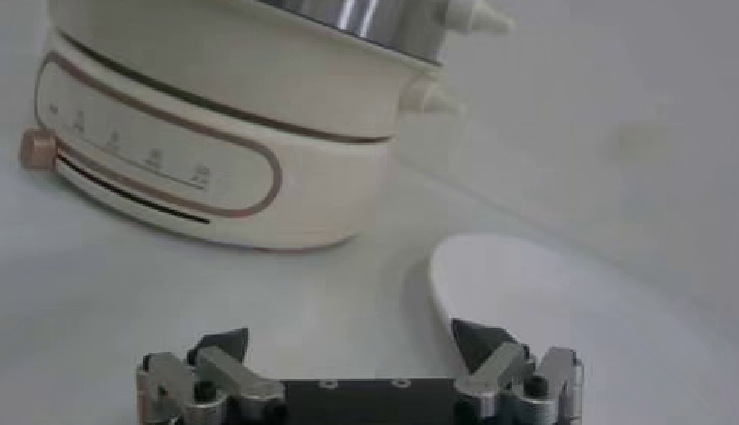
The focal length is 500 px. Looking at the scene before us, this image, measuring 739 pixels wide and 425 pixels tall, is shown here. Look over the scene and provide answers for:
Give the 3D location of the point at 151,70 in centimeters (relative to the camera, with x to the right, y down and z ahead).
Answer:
(-12.2, -7.9, 27.1)

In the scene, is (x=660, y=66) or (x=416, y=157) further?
(x=416, y=157)

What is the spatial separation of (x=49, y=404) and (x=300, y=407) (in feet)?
0.341

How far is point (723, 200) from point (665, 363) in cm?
29.2

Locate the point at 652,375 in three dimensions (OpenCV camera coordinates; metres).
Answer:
(0.213, 0.123, 0.392)

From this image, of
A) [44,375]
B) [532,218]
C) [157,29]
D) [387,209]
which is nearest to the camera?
[44,375]

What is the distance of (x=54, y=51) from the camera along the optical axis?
0.979 ft

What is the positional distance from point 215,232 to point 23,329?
122mm

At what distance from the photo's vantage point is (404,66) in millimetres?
320

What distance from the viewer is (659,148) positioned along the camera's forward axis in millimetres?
620

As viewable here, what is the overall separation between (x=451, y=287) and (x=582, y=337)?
12.9cm

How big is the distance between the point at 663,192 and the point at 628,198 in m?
0.037

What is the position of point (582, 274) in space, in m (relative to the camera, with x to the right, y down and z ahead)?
(0.200, 0.059, 0.489)

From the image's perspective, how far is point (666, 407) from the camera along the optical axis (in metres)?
0.355

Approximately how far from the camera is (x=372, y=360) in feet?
0.919

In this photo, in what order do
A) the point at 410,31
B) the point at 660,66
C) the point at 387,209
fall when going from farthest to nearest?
1. the point at 660,66
2. the point at 387,209
3. the point at 410,31

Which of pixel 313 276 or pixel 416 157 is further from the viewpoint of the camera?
pixel 416 157

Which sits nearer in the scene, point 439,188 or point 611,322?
point 611,322

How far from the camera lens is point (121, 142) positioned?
0.925 ft

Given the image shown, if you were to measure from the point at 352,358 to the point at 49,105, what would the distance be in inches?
9.53

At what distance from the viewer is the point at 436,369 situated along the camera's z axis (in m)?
0.296

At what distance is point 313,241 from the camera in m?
0.348

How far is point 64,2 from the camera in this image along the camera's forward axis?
0.925ft
